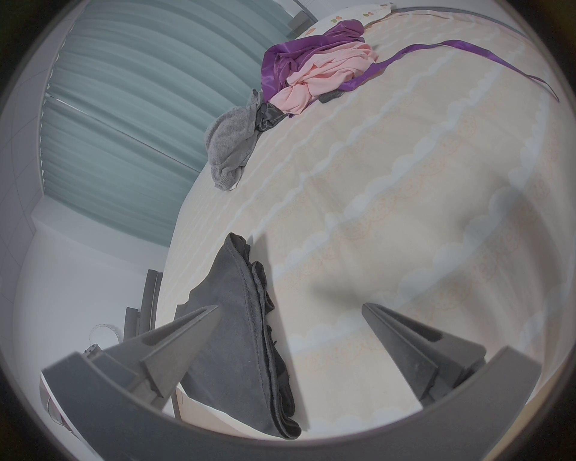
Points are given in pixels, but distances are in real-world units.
- What is the distance between the spot at pixel <168, 245> and the spot at pixel <288, 170>, measured point to point? Use a full sentence.
- The actual distance between the spot at pixel <168, 245> and the spot at pixel <288, 170> is close to 284.4 cm.
- Find the depth of the spot at pixel <302, 348>. Use a full sentence.
- Seen from the camera, the spot at pixel <302, 348> lies at a depth of 11.4 cm.
- The spot at pixel <288, 170> and the spot at pixel <168, 245>: which is further from the camera? Use a full sentence.
- Given the spot at pixel <288, 170> and the spot at pixel <168, 245>, the farther one from the lens is the spot at pixel <168, 245>.
- From the camera's point of view, is the spot at pixel <337, 239> or the spot at pixel <252, 126> farther away? Use a full sentence.
- Comparing the spot at pixel <337, 239> and the spot at pixel <252, 126>, the more distant object is the spot at pixel <252, 126>.
